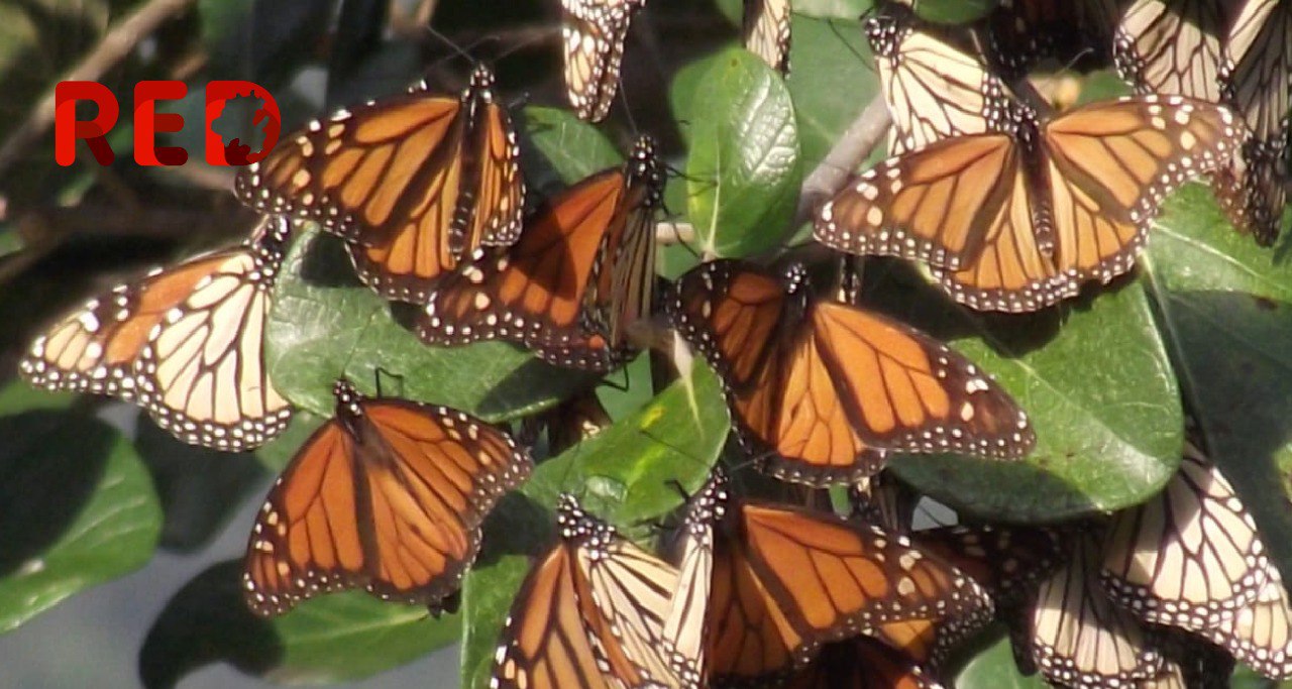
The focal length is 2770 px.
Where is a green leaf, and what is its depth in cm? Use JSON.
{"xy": [377, 340], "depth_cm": 60.9}
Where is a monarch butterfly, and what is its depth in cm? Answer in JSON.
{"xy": [1033, 200], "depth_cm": 58.6}
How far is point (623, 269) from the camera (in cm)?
58.7
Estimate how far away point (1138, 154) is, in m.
0.581
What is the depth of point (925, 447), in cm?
57.1
